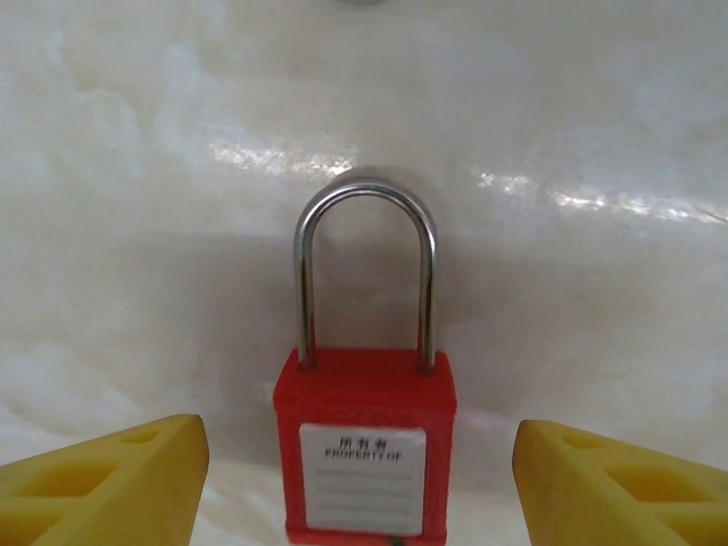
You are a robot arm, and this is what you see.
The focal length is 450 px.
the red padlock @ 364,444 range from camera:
9 cm
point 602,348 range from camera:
11 cm
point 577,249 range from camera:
10 cm
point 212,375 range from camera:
12 cm
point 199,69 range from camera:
9 cm
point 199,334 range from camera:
11 cm
